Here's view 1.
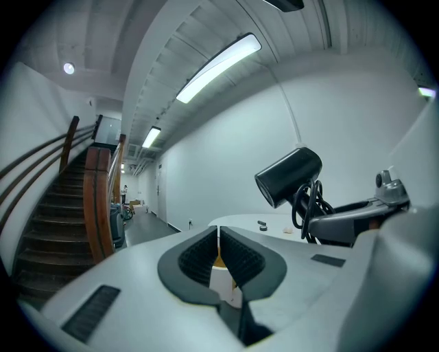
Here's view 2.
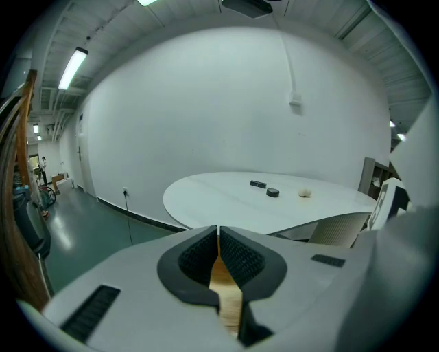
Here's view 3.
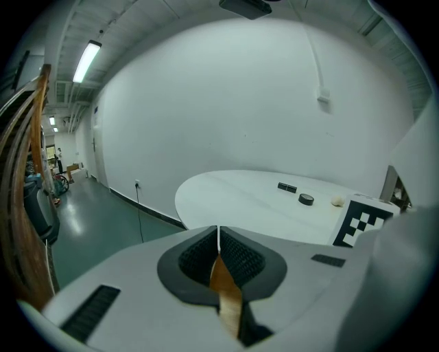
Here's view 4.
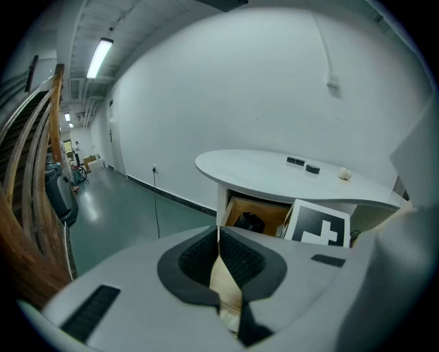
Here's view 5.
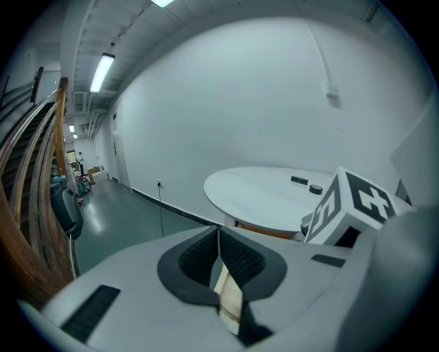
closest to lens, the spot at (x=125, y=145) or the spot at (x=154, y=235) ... The spot at (x=154, y=235)
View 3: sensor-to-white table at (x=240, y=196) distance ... 31 centimeters
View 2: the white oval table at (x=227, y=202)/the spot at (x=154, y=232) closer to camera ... The white oval table at (x=227, y=202)
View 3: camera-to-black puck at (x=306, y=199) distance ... 26 centimeters
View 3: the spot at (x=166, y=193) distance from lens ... 99 centimeters
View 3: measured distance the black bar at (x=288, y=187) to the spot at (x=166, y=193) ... 103 centimeters
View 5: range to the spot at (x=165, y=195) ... 134 centimeters
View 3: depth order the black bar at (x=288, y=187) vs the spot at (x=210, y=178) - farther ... The spot at (x=210, y=178)
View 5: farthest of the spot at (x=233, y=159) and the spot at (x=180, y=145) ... The spot at (x=180, y=145)
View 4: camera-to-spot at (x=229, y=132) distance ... 75 centimeters
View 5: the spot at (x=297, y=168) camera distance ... 62 centimeters
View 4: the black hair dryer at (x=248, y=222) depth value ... 24 centimeters
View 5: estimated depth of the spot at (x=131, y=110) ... 132 centimeters
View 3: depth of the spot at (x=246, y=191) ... 34 centimeters
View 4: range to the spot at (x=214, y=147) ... 84 centimeters
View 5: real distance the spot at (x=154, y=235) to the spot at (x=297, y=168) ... 149 centimeters
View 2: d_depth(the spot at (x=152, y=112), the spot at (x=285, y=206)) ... 48 centimeters
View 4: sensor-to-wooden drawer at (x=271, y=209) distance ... 32 centimeters
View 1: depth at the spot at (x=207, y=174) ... 161 centimeters
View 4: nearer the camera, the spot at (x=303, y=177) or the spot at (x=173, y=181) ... The spot at (x=303, y=177)
